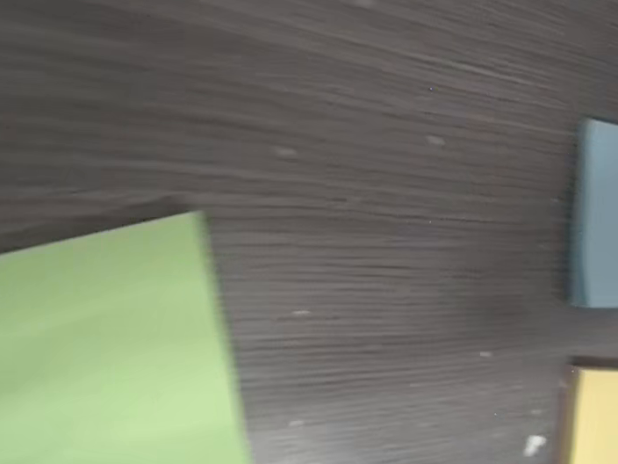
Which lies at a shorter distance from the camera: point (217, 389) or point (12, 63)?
Between point (217, 389) and point (12, 63), the one more in the foreground is point (12, 63).

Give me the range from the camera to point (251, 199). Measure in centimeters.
In this image, the depth of point (251, 199) is roughly 18.5 centimetres.

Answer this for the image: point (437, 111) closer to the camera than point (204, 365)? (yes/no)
No.

